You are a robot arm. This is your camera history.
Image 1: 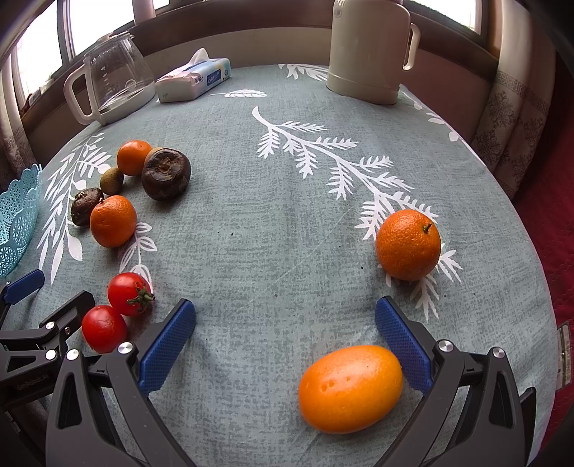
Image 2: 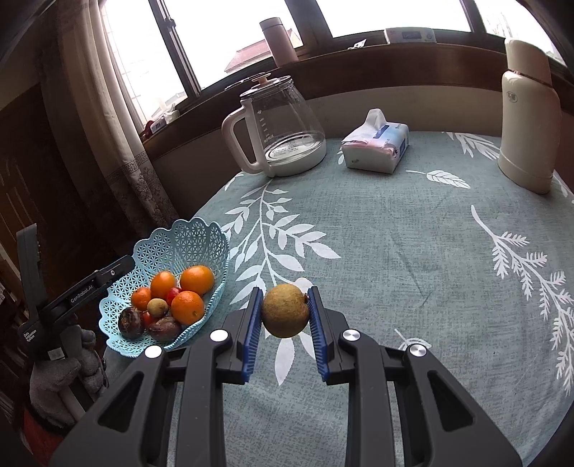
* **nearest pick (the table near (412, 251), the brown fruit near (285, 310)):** The brown fruit.
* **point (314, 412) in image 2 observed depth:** 132 millimeters.
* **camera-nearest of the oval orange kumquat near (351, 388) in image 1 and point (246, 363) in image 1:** The oval orange kumquat near (351, 388) in image 1.
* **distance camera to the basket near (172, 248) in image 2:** 320 millimeters.
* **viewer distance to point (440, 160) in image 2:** 303 millimeters.
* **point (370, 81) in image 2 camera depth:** 419 millimeters.
